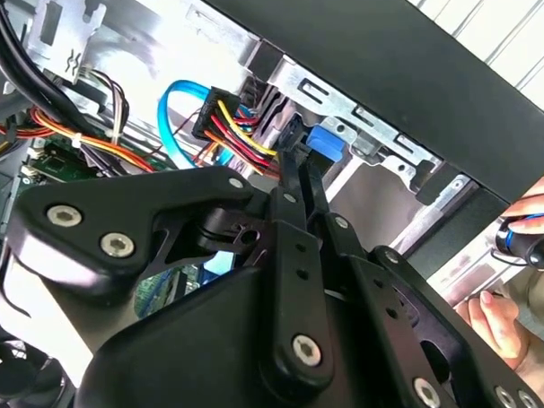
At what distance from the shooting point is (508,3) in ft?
0.89

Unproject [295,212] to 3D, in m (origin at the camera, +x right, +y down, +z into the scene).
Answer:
(0.008, 0.003, 0.115)

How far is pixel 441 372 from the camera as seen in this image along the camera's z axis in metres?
0.09

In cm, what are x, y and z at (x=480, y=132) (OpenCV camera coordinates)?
(8.3, -2.8, 14.0)

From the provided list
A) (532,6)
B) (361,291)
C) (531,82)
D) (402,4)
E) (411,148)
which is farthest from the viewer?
(531,82)

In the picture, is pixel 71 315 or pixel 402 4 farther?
pixel 402 4

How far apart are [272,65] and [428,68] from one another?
56mm

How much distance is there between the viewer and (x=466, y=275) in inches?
16.44

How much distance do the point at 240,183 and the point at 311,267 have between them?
3.8 centimetres

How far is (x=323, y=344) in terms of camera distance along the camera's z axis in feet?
0.22

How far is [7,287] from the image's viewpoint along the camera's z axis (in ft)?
0.25

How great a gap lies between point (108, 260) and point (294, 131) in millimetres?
114

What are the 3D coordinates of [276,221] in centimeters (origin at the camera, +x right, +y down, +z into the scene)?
(0.1, 0.5, 10.2)

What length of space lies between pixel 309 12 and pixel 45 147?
0.895 feet

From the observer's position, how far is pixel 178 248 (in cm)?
10.8

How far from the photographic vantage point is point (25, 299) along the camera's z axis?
0.07 meters

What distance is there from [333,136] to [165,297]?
25.8cm

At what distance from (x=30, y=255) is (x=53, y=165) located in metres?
0.26

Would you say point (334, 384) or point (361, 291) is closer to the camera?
point (334, 384)

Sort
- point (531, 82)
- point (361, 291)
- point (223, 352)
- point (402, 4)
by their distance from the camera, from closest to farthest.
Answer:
point (223, 352) < point (361, 291) < point (402, 4) < point (531, 82)

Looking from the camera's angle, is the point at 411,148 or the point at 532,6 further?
the point at 532,6

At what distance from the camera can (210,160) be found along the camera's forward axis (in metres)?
0.26

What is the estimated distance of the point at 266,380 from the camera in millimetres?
63
